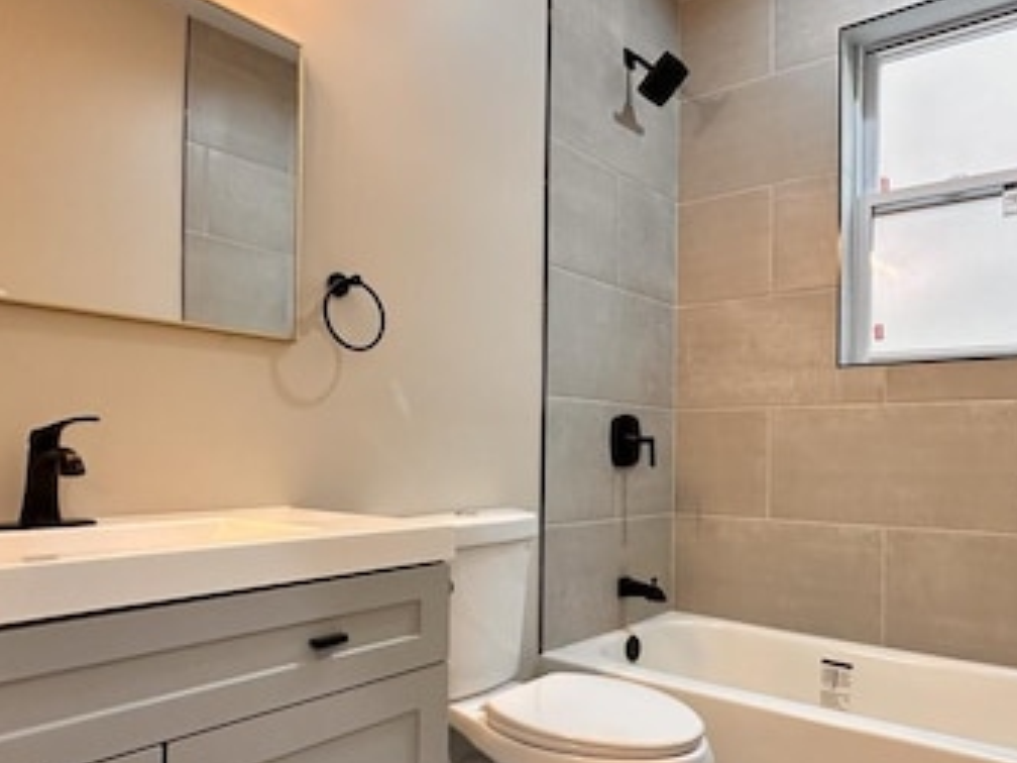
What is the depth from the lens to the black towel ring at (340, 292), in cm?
171.4
